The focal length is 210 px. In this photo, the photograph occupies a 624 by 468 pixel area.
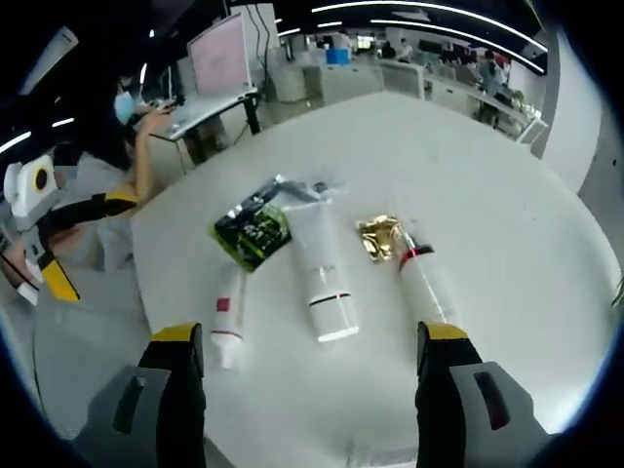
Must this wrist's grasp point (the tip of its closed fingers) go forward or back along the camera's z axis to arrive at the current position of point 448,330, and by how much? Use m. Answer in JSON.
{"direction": "back", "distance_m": 0.053}

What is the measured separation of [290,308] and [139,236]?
356mm

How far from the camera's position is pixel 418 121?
51.7 centimetres

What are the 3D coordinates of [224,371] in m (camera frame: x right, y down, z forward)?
(-0.088, 0.143, 0.168)

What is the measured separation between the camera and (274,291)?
22.6cm

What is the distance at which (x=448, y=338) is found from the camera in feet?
0.223

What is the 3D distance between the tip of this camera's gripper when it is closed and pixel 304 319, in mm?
82

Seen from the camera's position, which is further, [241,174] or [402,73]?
[402,73]

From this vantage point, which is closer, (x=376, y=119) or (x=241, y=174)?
(x=241, y=174)

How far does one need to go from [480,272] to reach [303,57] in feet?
11.686

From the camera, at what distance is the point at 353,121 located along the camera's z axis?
0.523m

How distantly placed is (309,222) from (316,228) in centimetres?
1.7

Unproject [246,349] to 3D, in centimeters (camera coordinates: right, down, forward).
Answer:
(-6.5, 11.9, 18.4)

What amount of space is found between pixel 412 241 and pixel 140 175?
0.701 metres

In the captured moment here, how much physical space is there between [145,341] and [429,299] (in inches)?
13.66

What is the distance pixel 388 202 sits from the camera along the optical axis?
0.295 m

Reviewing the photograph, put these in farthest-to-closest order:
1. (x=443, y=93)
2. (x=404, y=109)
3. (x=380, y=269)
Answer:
(x=443, y=93) > (x=404, y=109) > (x=380, y=269)

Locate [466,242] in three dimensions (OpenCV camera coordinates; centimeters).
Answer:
(22.4, 1.0, 23.1)

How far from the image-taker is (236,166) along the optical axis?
0.423 metres

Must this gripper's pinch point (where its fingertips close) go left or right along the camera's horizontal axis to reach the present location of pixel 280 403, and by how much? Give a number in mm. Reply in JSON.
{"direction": "left", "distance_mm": 38}

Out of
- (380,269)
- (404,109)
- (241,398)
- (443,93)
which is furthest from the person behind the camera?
(443,93)

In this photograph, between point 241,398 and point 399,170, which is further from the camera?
point 399,170

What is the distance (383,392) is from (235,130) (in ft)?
6.819

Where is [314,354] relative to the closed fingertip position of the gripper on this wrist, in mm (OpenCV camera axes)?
(-6, 60, 49)

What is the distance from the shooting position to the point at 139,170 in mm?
454

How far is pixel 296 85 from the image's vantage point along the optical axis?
2837mm

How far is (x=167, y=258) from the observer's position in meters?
0.275
